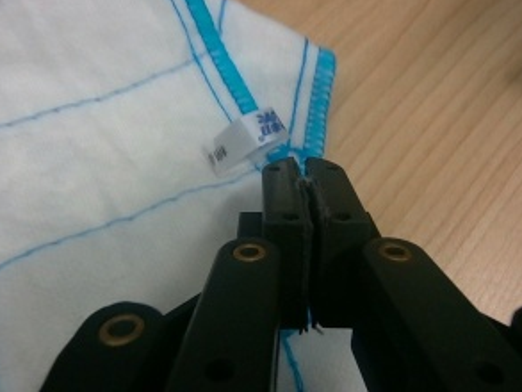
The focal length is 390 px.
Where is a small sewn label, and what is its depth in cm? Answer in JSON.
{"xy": [241, 143], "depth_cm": 12.3}
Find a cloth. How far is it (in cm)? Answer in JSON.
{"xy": [54, 152], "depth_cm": 12.2}
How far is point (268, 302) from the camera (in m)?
0.060
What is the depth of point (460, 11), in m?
0.171
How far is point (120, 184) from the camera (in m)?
0.123
